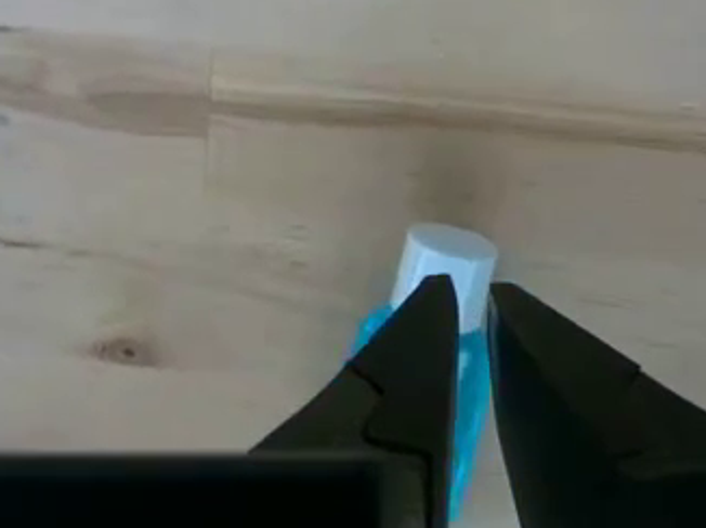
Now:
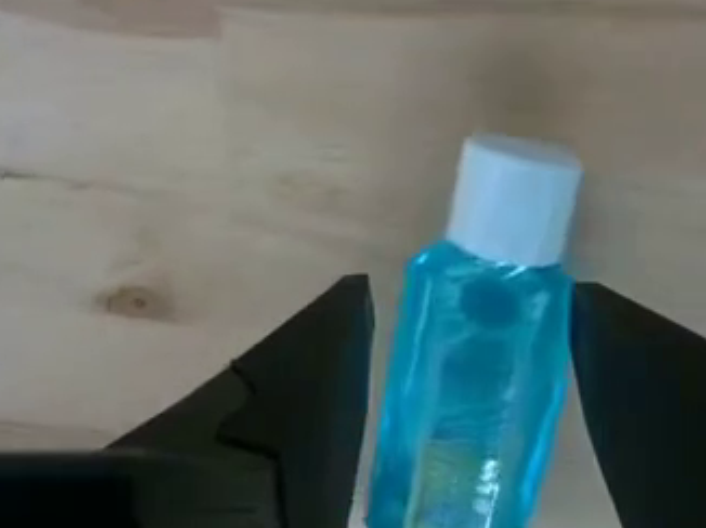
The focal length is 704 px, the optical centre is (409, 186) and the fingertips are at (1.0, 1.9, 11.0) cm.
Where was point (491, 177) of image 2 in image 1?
[427, 257]
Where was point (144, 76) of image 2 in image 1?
[139, 166]
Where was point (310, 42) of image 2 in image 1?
[283, 144]
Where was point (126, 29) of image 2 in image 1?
[126, 127]
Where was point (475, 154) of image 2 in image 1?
[415, 238]
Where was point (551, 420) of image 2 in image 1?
[472, 440]
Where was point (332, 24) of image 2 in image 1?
[301, 131]
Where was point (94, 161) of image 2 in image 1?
[91, 234]
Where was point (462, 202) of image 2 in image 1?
[403, 276]
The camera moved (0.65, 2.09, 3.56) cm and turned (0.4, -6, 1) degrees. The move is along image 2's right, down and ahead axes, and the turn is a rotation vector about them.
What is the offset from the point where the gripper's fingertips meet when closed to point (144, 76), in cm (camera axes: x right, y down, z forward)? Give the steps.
In image 1: (139, 166)
Lens distortion: small
Without the rotation = (139, 166) rotated by (-0.4, 6, -1) degrees = (220, 175)
Disparity in y = 175 - 76 = 99 px
Pixels from centre = 175 - 186 = -11 px
Depth = (focal length * move down - pixels from centre * move ahead) / disparity = (704 * 2.09 - (-11) * 3.56) / 99 = (1471.36 - (-39.16)) / 99 = 1510.52 / 99 = 15.3 cm
Right of the camera = (x - centre x) * depth / focal length = (144 - 409) * 15.3 / 704 = -5.8 cm
Down from the camera = (y - centre y) * depth / focal length = (76 - 186) * 15.3 / 704 = -2.4 cm
From the fingertips = (right, down, depth) - fingertips = (-5.8, -2.4, 15.3) - (1.0, 1.9, 11.0) = (-6.8, -4.3, 4.3) cm
Between the fingers? no
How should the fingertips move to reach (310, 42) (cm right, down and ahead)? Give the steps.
In image 1: (283, 144)
Lens distortion: small
Without the rotation = (283, 144) rotated by (-0.4, 6, -1) degrees = (357, 151)
Disparity in y = 151 - 42 = 109 px
Pixels from centre = 151 - 186 = -35 px
Depth = (focal length * move down - pixels from centre * move ahead) / disparity = (704 * 2.09 - (-35) * 3.56) / 109 = (1471.36 - (-124.6)) / 109 = 1595.96 / 109 = 14.6 cm
Right of the camera = (x - centre x) * depth / focal length = (310 - 409) * 14.6 / 704 = -2.1 cm
Down from the camera = (y - centre y) * depth / focal length = (42 - 186) * 14.6 / 704 = -3.0 cm
From the fingertips = (right, down, depth) - fingertips = (-2.1, -3.0, 14.6) - (1.0, 1.9, 11.0) = (-3.1, -4.9, 3.6) cm
Between the fingers? no
